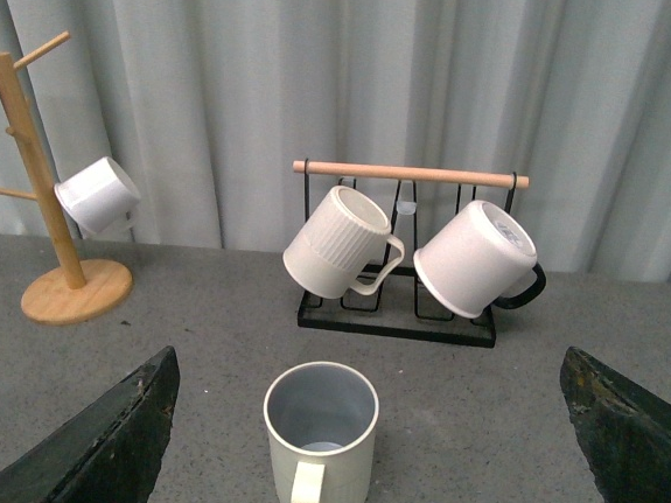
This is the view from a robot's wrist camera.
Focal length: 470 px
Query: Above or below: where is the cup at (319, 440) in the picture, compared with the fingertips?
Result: below
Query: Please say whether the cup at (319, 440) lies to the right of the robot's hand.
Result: no
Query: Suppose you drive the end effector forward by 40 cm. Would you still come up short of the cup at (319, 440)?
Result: no
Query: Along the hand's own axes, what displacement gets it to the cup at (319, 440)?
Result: left 1.2 cm, down 27.6 cm and forward 19.5 cm
